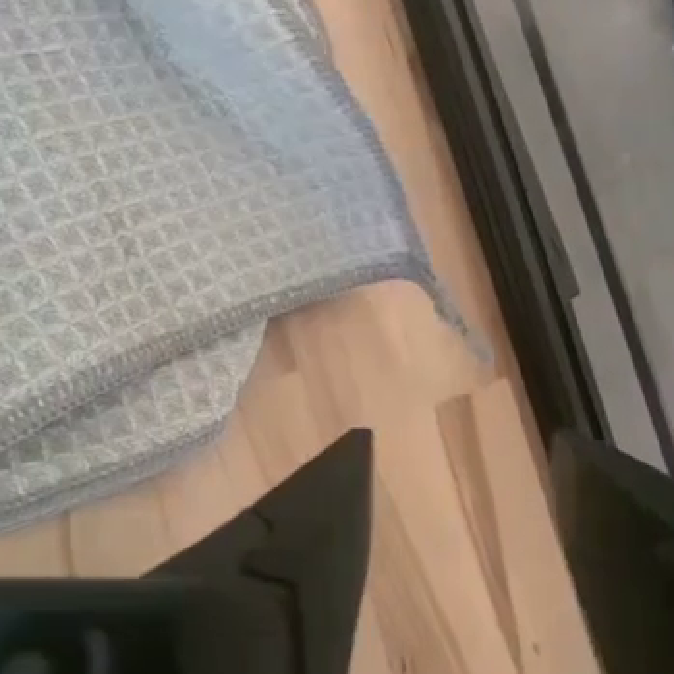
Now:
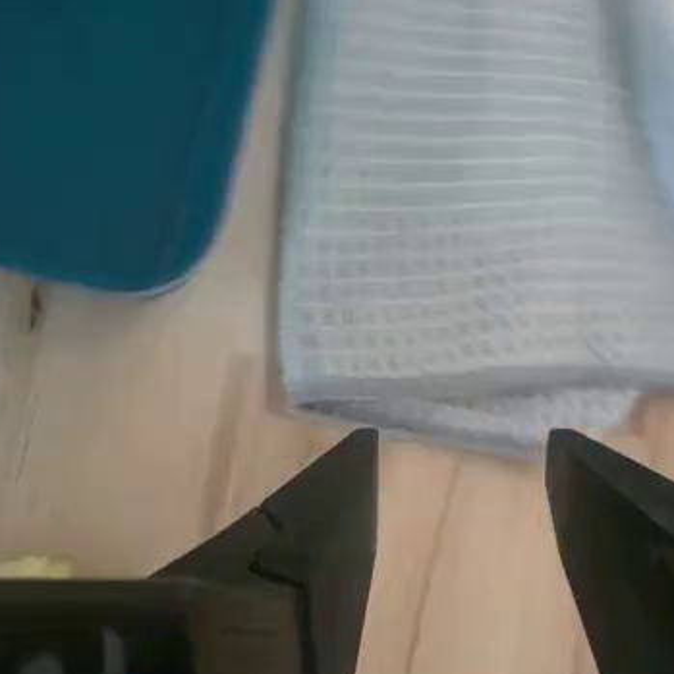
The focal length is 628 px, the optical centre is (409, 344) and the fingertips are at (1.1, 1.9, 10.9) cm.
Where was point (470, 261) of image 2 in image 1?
out of view
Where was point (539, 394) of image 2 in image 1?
[126, 393]
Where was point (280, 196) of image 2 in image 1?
out of view
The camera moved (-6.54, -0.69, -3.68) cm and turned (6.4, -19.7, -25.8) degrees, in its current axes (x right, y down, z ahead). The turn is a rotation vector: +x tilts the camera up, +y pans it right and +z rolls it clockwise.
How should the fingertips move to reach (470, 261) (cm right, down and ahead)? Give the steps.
In image 1: out of view, so can't triangulate
Depth ~ 21.4 cm
Right of the camera = (x - centre x) * depth / focal length = (470 - 409) * 21.4 / 628 = 2.1 cm
Down from the camera = (y - centre y) * depth / focal length = (261 - 344) * 21.4 / 628 = -2.8 cm
Offset = (right, down, depth) - fingertips = (2.1, -2.8, 21.4) - (1.1, 1.9, 10.9) = (1.0, -4.7, 10.5) cm
Between the fingers? no
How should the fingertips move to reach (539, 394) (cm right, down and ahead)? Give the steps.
In image 1: (126, 393)
Lens distortion: small
With the camera's turn undone = (126, 393) rotated by (-6.4, 19.7, 25.8) degrees = (343, 383)
Parallax in x = 343 - 539 = -196 px
Pixels from centre = 343 - 409 = -66 px
Depth = (focal length * move right - pixels from centre * move ahead) / parallax = (628 * (-6.54) - (-66) * (-3.68)) / (-196) = (-4107.12 - 242.88) / (-196) = -4350 / (-196) = 22.2 cm
Right of the camera = (x - centre x) * depth / focal length = (539 - 409) * 22.2 / 628 = 4.6 cm
Down from the camera = (y - centre y) * depth / focal length = (394 - 344) * 22.2 / 628 = 1.8 cm
Offset = (right, down, depth) - fingertips = (4.6, 1.8, 22.2) - (1.1, 1.9, 10.9) = (3.5, -0.1, 11.3) cm
Between the fingers? no
